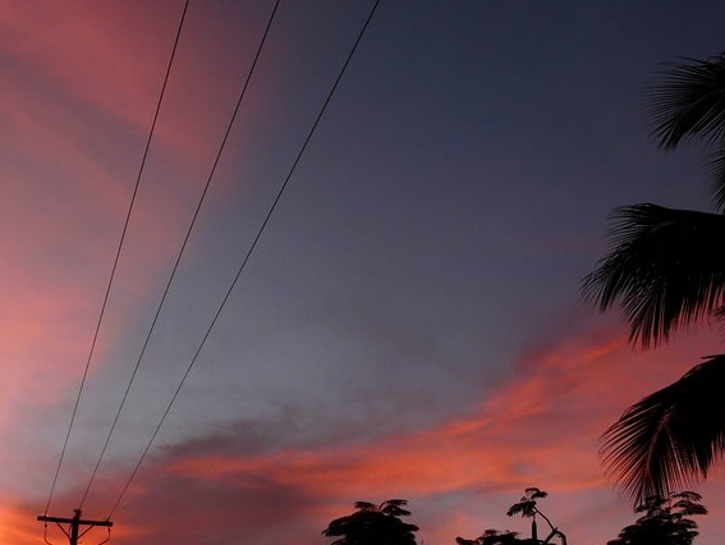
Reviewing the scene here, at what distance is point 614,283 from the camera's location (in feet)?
32.7

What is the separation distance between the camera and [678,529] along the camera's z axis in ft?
69.3

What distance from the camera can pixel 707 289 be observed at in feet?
33.7

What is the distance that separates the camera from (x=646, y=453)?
9.19m

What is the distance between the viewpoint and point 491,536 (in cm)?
2216

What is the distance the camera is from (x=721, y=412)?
937cm
